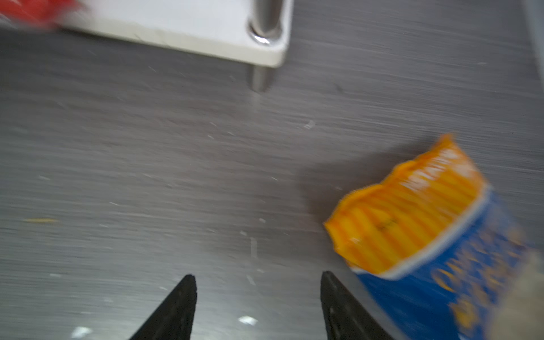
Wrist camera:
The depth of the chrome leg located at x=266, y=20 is 14 cm.
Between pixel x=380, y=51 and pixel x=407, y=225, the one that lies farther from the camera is pixel x=380, y=51.
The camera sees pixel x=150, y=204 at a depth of 18 cm.
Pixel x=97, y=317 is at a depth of 16 cm.
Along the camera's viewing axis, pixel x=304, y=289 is 17 cm out.
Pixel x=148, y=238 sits 17 cm from the camera.
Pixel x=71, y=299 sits 16 cm from the camera.
